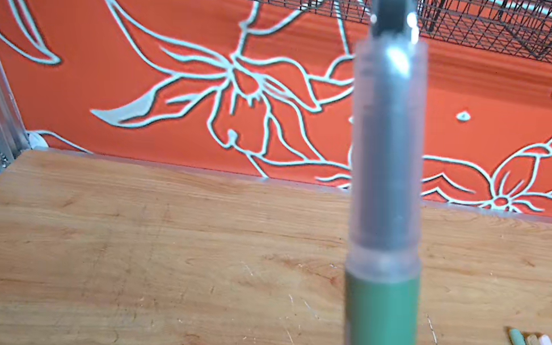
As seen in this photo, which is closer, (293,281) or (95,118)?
(293,281)

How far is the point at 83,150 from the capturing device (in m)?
0.64

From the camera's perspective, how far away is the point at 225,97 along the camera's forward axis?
55.6cm

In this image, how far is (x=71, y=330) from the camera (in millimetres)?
407

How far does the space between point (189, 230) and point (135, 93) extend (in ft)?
0.64

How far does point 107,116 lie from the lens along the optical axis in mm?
601

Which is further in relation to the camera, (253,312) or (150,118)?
(150,118)

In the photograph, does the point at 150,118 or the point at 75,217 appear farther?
the point at 150,118

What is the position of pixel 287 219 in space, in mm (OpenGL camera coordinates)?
(21, -60, -528)

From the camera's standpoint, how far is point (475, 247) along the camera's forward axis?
1.628 ft

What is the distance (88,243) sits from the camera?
0.49 metres

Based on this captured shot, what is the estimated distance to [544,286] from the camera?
0.44 meters

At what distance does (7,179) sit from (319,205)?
38.9 centimetres

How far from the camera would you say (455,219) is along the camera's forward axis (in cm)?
53.9

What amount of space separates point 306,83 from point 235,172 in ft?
0.59

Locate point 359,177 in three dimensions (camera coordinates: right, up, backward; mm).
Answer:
(12, -1, -51)

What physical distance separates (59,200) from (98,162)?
0.08 metres

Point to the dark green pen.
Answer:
(379, 335)
